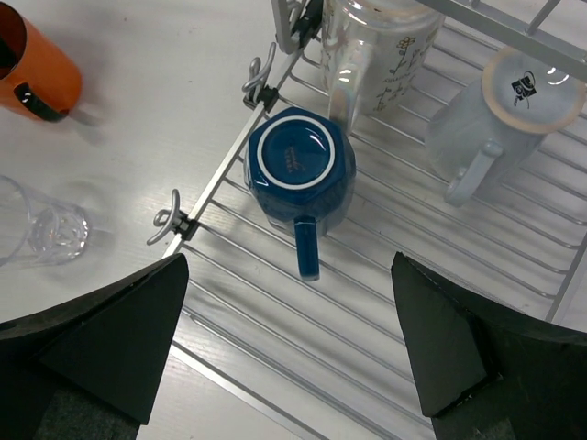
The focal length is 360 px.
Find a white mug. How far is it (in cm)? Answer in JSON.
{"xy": [496, 123], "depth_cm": 24.5}
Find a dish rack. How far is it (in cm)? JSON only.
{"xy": [313, 353], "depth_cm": 34.9}
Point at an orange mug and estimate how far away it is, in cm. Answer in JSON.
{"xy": [39, 78], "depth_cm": 34.6}
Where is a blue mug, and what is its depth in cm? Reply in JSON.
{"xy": [300, 167], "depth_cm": 21.6}
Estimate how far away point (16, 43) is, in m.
0.34
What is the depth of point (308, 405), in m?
0.34
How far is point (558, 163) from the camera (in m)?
0.36
